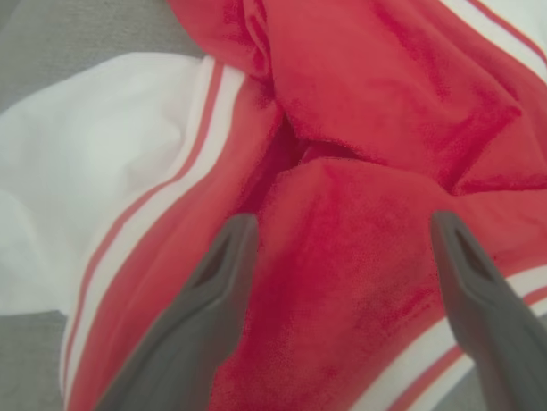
deeper object, the spot at (266, 99) vs the spot at (197, 213)	spot at (266, 99)
Distance (the spot at (362, 404), the garment near (352, 119)) (centimetres)	8
the spot at (362, 404) distance from lens (centimetres)	10
Euclidean the spot at (197, 213)–the spot at (529, 200) (centimetres)	10
